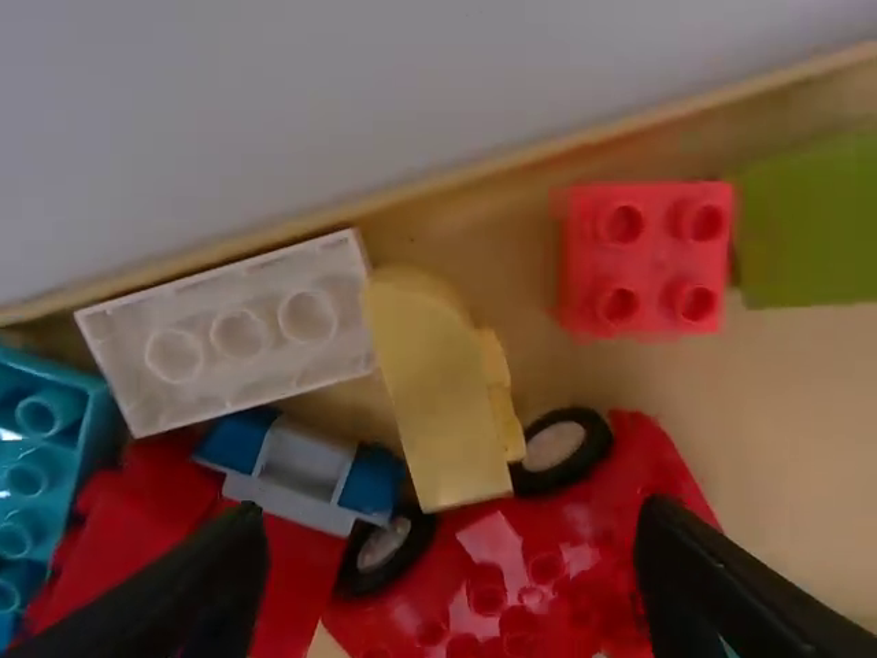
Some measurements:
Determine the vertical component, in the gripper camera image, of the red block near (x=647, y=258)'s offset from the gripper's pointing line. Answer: Up 1.5 inches.
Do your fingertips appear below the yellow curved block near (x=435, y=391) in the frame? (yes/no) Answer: Yes.
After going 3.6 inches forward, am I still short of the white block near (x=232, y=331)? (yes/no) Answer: No.
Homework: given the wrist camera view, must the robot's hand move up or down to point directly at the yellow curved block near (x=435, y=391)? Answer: Up.
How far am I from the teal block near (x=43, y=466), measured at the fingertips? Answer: ~3.8 inches.
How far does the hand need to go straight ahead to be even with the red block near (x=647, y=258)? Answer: ~1.5 inches.
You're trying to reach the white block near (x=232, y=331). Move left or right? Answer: Left.
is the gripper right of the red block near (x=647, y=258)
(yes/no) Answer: No.
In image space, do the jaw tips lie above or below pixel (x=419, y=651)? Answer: Above.
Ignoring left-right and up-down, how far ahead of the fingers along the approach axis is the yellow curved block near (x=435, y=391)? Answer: ~0.9 inches.
